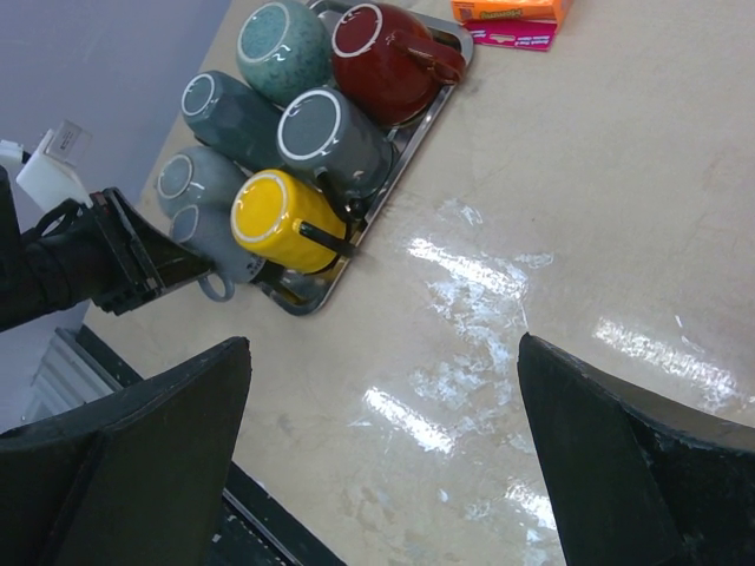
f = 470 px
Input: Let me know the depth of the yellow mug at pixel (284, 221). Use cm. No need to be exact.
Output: Roughly 42 cm.
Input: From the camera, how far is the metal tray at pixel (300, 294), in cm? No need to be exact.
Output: The camera is 51 cm from the metal tray at pixel (300, 294).
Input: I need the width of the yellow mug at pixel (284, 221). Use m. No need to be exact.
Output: 0.08 m wide.
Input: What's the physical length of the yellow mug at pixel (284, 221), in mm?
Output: close to 128 mm
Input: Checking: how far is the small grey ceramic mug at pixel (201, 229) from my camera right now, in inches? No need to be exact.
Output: It's roughly 18 in from the lens.
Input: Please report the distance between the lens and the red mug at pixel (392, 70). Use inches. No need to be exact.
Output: It's 17 in away.
